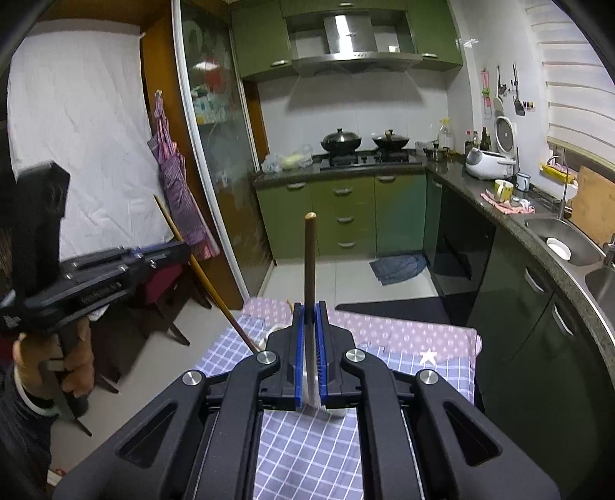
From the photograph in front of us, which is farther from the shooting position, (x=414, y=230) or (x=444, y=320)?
(x=414, y=230)

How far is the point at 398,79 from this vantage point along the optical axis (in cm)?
152.8

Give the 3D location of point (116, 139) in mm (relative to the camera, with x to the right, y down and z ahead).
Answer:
(-913, -555, 768)

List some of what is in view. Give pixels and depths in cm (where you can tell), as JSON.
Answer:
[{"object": "dark chair", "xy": [160, 286], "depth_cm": 126.2}, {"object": "glass sliding door", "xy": [215, 154]}]

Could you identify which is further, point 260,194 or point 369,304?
point 260,194

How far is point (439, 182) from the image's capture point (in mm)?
1253

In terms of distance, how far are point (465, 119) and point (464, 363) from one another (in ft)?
6.22

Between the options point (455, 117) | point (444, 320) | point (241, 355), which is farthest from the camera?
point (455, 117)

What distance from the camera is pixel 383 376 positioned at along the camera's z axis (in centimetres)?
6.7

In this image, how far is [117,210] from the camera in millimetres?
833

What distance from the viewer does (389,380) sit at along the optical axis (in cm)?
6.5

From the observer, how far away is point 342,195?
1659 mm

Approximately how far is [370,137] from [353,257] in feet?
3.52

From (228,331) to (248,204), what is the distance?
48.63 inches

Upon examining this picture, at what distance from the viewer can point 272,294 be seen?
1.81 m

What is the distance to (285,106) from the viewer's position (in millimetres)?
1800

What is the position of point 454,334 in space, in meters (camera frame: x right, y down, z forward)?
(0.342, 0.184, 0.441)

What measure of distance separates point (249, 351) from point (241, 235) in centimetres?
112.1
